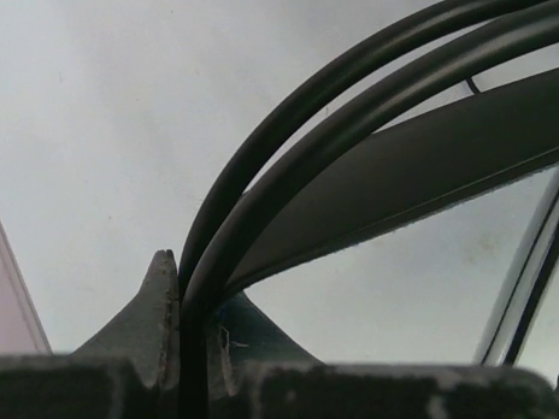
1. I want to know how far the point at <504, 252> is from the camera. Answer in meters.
0.346 meters
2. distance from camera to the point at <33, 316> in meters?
0.547 meters
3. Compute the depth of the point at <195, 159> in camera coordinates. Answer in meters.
0.444 meters
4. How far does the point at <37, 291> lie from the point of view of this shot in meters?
0.522 meters
